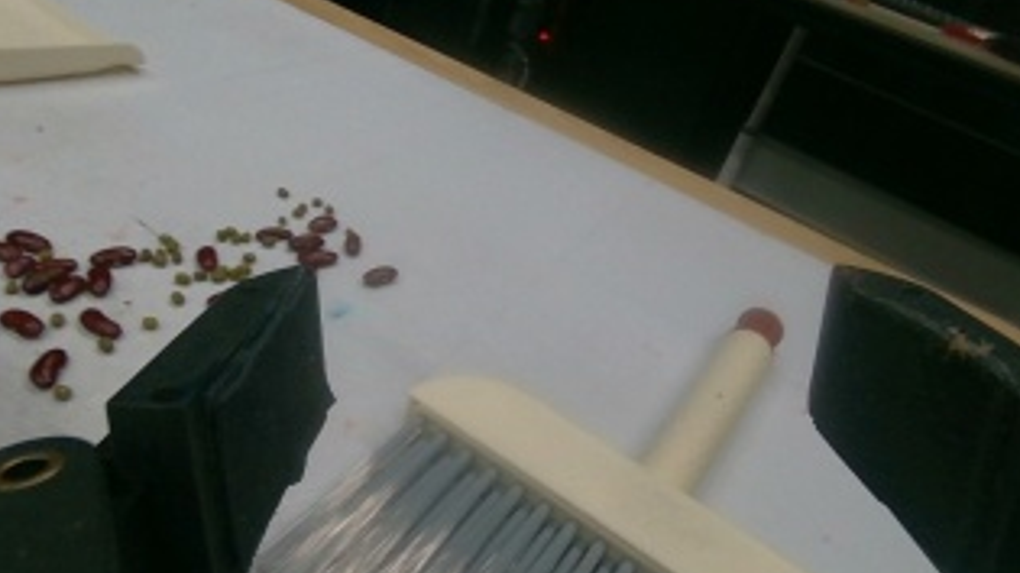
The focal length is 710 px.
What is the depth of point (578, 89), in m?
1.926
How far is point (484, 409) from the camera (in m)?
0.248
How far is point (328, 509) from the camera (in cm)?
20.6
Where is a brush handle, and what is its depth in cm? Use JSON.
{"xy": [707, 415], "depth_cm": 28.4}
